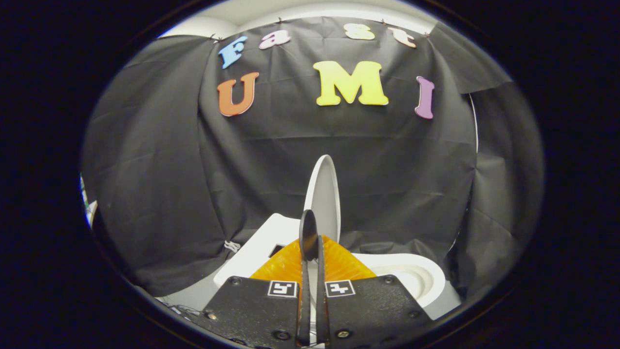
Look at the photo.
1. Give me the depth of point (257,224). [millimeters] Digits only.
1208
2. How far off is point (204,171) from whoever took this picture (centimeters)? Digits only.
112.5
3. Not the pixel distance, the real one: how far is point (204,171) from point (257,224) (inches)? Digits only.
27.5
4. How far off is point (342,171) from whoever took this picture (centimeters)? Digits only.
93.3
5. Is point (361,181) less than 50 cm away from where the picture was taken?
No
